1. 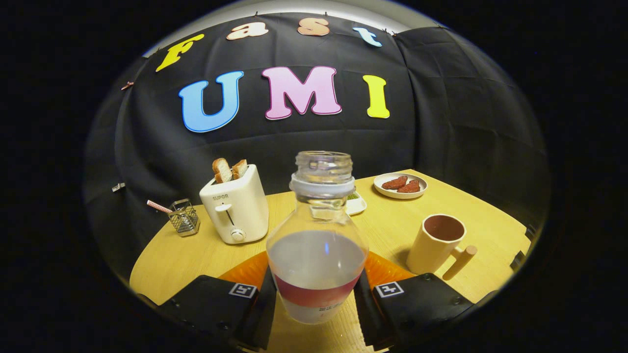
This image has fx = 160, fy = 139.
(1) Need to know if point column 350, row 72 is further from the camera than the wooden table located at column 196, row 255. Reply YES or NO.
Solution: YES.
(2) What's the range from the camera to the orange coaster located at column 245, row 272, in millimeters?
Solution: Approx. 85 millimetres.
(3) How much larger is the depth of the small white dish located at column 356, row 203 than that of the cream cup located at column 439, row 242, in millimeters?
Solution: Approx. 292 millimetres.
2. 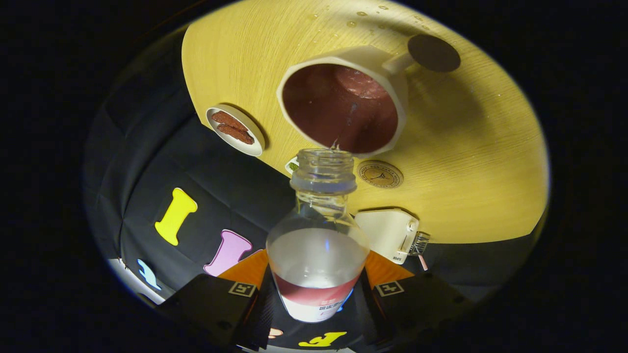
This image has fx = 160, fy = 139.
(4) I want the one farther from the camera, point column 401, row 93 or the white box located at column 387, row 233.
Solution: The white box located at column 387, row 233.
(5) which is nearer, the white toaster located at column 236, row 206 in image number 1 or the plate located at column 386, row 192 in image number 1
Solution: The white toaster.
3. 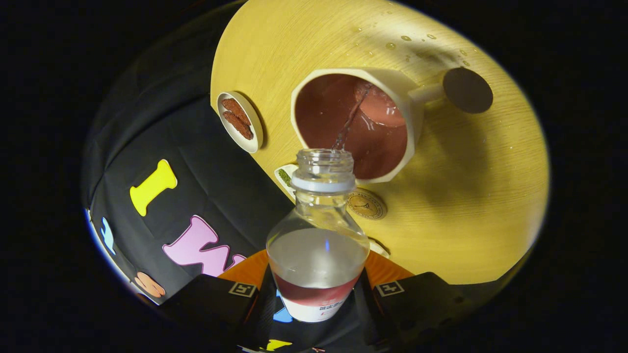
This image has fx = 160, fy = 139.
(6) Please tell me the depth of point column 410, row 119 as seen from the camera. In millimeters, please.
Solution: Approx. 72 millimetres.
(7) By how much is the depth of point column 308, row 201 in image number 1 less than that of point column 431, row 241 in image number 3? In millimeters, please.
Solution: 176 millimetres.
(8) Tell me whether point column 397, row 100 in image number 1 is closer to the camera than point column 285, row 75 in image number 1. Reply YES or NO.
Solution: NO.
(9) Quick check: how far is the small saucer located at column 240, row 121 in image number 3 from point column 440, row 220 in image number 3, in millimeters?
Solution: Approx. 502 millimetres.
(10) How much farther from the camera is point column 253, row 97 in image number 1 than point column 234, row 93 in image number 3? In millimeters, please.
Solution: 242 millimetres.
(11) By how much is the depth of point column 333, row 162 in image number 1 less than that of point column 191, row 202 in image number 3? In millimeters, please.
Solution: 421 millimetres.
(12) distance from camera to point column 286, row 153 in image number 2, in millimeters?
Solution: Approx. 419 millimetres.
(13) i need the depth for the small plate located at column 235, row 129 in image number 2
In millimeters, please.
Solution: Approx. 360 millimetres.
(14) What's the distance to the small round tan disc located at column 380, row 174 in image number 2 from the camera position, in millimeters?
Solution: Approx. 302 millimetres.
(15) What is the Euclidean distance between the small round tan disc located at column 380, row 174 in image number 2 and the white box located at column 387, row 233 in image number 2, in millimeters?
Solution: Approx. 176 millimetres.
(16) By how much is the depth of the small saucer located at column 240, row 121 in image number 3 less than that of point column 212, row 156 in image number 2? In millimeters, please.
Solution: 268 millimetres.
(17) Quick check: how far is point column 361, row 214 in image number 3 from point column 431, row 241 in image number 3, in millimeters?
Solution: Approx. 180 millimetres.
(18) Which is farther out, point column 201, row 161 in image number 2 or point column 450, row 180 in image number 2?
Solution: Point column 201, row 161 in image number 2.
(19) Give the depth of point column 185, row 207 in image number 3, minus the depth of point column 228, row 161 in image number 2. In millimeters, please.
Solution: -153 millimetres.
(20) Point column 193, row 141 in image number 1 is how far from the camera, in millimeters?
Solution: Approx. 493 millimetres.
